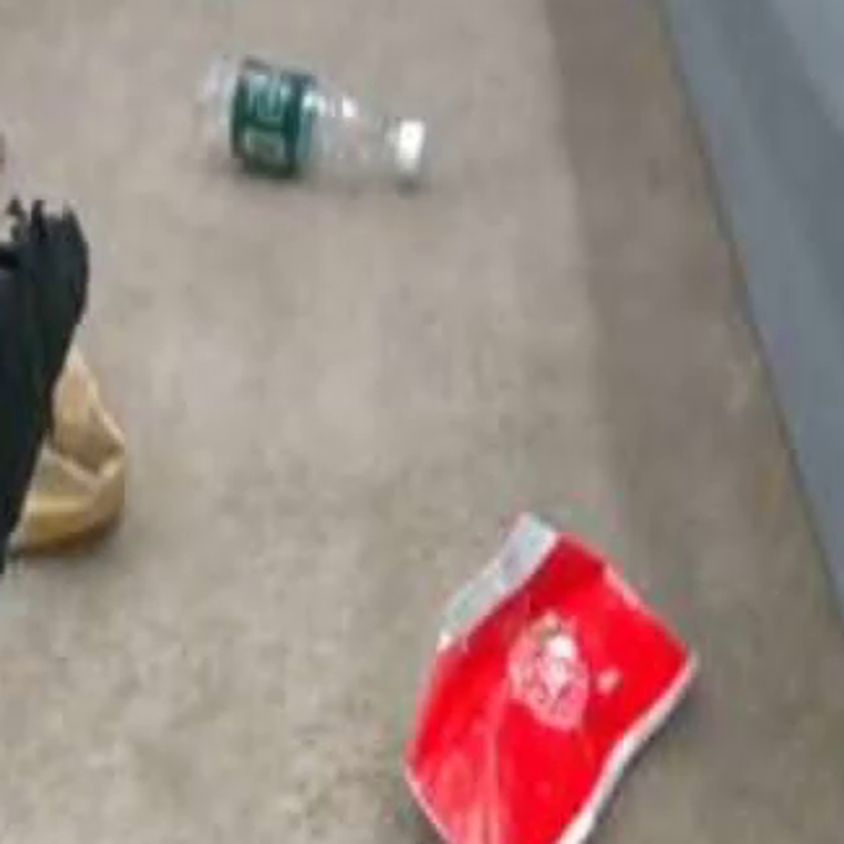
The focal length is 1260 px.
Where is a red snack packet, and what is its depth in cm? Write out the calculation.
Position in the image: (554, 673)
Opposite edges: (441, 835), (616, 574)
Apparent size = √((616 − 441)² + (835 − 574)²) = 314 px
Actual size ≈ 14.0 cm
Depth = focal length × actual size / apparent size = 1260 × 14.0 / 314 = 56.2 cm
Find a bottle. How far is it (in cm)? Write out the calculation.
Position in the image: (268, 115)
Opposite edges: (197, 101), (423, 161)
Apparent size = √((423 − 197)² + (161 − 101)²) = 234 px
Actual size ≈ 17.9 cm
Depth = focal length × actual size / apparent size = 1260 × 17.9 / 234 = 96.4 cm
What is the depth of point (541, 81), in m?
1.164
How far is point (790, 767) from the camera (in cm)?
61.1
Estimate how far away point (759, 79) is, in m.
0.860
